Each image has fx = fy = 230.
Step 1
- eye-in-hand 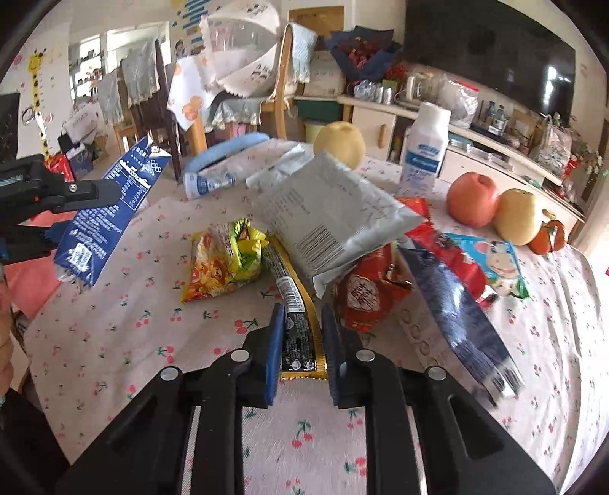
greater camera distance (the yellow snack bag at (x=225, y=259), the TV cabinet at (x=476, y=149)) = The TV cabinet
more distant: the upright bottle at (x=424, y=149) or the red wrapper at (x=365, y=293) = The upright bottle
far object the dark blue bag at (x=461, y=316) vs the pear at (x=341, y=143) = The pear
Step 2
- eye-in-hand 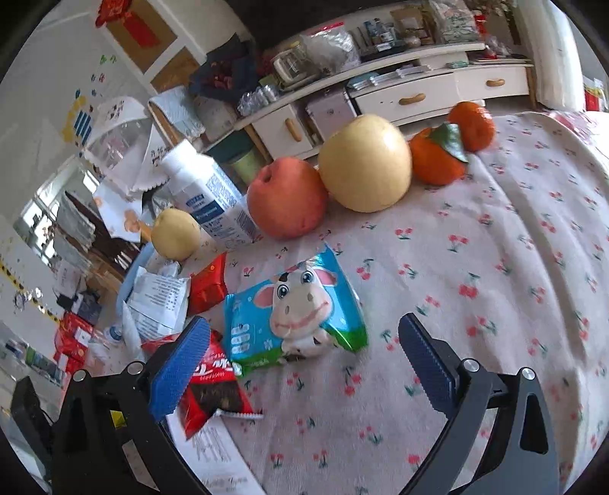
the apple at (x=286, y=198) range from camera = 188mm
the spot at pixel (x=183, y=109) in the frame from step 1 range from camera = 977mm
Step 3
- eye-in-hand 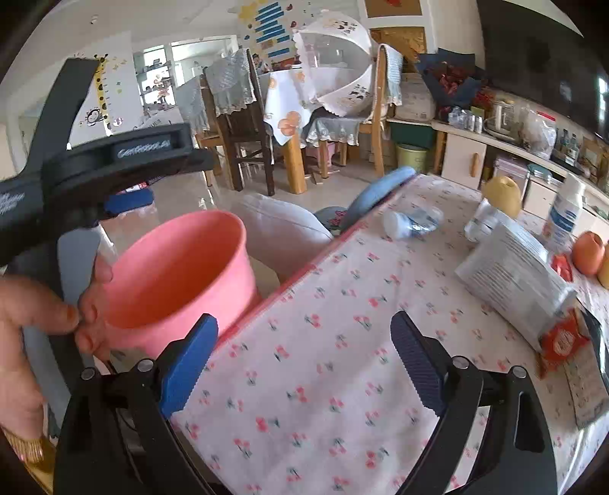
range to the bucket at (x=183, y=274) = 348mm
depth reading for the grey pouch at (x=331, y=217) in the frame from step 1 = 178mm
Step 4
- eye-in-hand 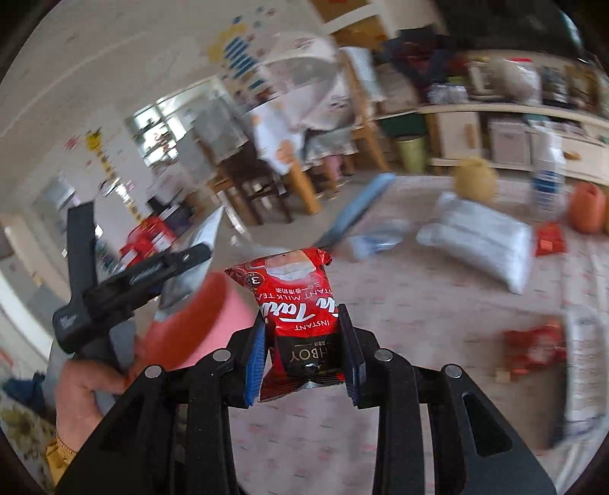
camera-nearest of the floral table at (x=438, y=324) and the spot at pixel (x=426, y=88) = The floral table at (x=438, y=324)
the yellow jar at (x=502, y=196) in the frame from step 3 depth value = 268mm
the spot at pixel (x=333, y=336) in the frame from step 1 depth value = 88mm
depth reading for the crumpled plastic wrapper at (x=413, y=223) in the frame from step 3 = 274mm
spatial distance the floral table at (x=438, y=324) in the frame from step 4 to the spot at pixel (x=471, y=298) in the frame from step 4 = 51mm
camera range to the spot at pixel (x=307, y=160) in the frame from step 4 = 1473mm
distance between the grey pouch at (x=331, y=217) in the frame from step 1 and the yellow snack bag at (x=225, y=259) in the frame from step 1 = 89mm
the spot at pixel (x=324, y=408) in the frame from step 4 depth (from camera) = 192mm
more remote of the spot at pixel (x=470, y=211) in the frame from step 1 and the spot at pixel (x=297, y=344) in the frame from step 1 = The spot at pixel (x=470, y=211) in the frame from step 1
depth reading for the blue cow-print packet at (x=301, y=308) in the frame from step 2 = 136mm
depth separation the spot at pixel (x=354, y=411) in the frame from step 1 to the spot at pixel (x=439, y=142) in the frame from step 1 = 108mm
